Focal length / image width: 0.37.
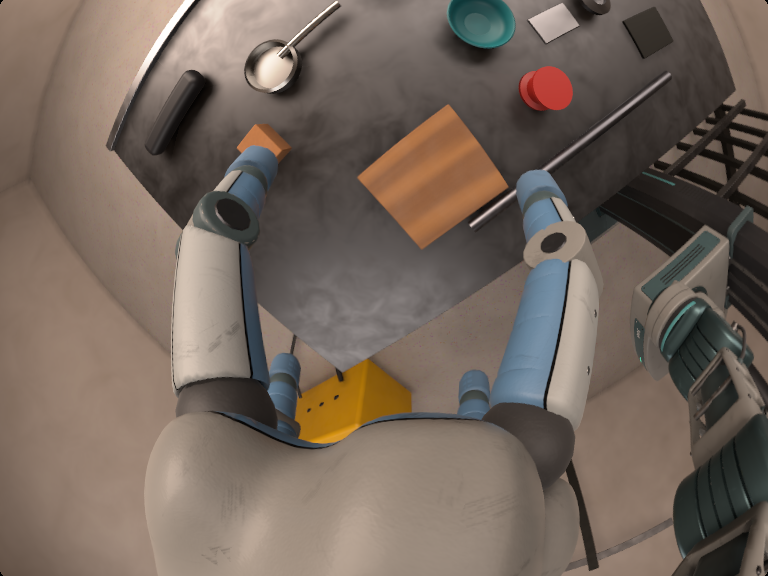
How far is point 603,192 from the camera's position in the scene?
40.0 centimetres

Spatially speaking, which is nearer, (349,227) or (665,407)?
(349,227)

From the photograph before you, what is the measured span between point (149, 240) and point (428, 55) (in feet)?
6.12

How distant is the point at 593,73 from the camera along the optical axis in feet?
0.96

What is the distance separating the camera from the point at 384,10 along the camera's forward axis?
0.932 ft

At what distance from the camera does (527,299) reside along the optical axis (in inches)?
2.61

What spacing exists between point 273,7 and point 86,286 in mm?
2596

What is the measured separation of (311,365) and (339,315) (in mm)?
1359

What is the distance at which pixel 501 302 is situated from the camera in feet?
4.78

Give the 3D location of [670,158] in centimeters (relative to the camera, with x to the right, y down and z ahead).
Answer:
(158.2, -71.5, 90.1)

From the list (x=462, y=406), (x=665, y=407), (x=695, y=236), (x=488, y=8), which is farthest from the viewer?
(x=665, y=407)

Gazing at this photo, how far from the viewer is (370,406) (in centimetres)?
145.3

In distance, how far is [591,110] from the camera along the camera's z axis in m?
0.33

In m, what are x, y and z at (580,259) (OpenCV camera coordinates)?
(0.052, -0.008, 0.064)

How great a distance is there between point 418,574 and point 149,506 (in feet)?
0.14

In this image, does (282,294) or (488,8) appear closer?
(488,8)

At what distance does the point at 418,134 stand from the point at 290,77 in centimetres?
21.2

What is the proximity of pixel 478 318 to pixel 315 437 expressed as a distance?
1.13 metres

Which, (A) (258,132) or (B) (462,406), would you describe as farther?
(A) (258,132)

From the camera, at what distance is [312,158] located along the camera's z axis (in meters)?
0.42

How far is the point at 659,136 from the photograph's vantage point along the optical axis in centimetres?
31.7

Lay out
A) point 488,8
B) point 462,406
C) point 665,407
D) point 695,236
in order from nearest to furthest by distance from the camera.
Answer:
point 462,406
point 488,8
point 695,236
point 665,407

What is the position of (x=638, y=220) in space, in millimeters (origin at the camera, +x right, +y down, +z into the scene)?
(795, -211, 634)
